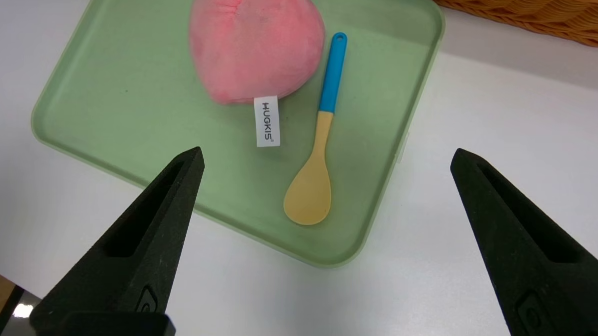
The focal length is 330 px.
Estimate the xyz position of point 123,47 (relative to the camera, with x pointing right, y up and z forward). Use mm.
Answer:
(-199, 136, 367)

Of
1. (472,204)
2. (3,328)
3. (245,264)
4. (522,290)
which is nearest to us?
(522,290)

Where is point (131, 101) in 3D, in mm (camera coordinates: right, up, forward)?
(-181, 72, 350)

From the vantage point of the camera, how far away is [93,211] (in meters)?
0.331

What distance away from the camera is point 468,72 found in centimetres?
29.9

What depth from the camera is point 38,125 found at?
1.176 ft

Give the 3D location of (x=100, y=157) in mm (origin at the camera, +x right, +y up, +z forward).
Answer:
(-211, 11, 342)

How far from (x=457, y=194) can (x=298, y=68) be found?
171 mm

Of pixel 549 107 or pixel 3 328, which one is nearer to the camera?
pixel 549 107

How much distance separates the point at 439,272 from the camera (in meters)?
0.266

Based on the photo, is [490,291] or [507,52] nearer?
[490,291]

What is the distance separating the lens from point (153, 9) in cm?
37.2

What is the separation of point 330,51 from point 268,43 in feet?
0.264

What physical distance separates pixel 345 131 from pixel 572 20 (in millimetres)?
202

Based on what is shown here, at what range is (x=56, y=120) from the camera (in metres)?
0.361

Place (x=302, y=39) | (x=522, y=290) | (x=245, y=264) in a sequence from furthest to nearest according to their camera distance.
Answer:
(x=245, y=264), (x=302, y=39), (x=522, y=290)

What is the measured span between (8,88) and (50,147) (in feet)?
0.345

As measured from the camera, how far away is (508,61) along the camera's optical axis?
29.5 cm

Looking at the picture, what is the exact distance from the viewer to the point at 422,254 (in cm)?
27.1

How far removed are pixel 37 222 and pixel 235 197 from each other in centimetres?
22.2

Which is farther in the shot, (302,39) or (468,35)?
(468,35)

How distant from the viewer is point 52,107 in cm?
36.6

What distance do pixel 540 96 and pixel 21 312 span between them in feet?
2.140
